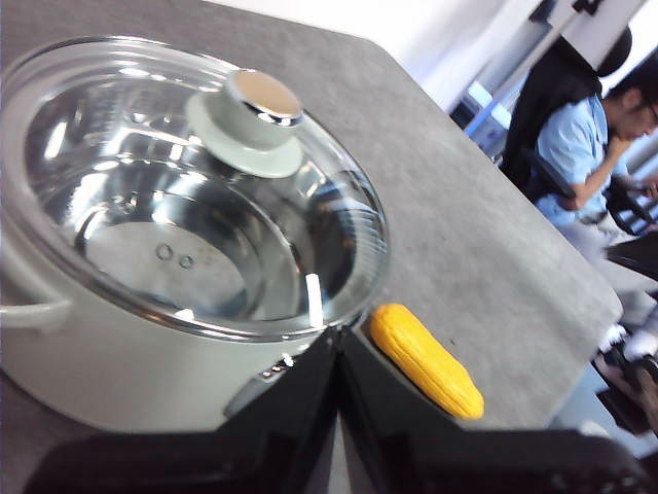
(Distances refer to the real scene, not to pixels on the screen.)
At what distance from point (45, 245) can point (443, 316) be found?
1.420 feet

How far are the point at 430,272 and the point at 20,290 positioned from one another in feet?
1.513

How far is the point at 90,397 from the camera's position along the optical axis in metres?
0.243

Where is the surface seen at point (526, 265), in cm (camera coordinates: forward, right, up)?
(74.0, 30.0, -2.8)

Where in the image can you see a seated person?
(586, 154)

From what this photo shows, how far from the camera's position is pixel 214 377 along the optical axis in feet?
0.762

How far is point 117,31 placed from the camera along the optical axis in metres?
0.575

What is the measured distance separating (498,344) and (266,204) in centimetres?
33.9

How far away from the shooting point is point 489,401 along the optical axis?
489 millimetres

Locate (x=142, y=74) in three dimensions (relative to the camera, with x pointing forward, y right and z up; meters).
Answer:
(0.324, -0.134, 0.120)

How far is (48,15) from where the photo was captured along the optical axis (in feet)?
1.733

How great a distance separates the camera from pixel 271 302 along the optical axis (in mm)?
367

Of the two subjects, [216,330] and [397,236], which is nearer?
[216,330]

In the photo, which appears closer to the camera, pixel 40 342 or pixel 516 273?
pixel 40 342

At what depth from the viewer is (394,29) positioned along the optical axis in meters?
1.133

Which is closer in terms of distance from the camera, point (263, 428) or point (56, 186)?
point (263, 428)

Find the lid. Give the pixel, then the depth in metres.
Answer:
[184,184], 0.374 metres

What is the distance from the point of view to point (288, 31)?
2.836 feet

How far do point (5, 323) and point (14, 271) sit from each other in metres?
0.023
